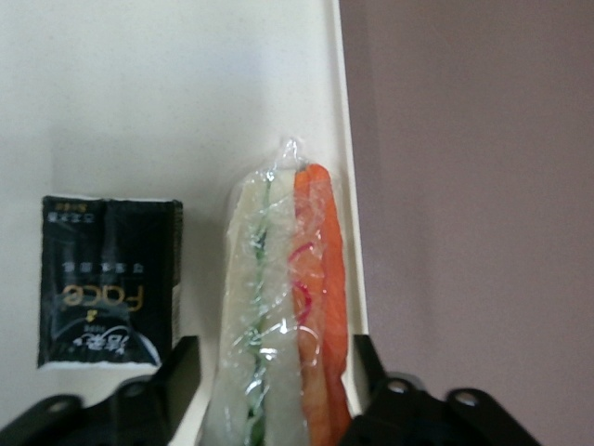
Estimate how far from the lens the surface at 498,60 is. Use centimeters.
Roughly 20.5 cm from the viewpoint.
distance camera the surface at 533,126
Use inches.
8.2 in, roughly.
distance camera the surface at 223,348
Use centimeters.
The surface at 223,348 sits about 13.8 cm away.
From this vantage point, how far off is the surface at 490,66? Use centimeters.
Depth: 20.4 cm.
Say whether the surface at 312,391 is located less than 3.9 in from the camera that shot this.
no
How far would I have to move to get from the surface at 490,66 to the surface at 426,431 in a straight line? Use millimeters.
approx 198 mm
